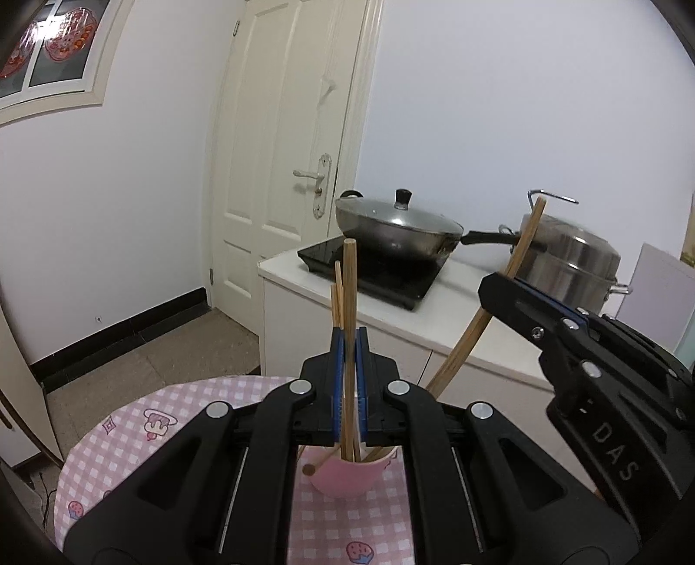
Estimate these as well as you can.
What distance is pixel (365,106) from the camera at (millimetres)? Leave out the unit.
826
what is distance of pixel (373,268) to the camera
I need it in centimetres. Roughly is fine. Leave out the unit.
56
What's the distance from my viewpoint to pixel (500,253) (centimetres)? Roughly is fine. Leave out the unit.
77
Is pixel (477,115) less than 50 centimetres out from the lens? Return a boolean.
false
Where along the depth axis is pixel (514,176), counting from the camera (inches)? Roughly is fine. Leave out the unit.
27
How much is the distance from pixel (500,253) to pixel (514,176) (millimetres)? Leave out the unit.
251
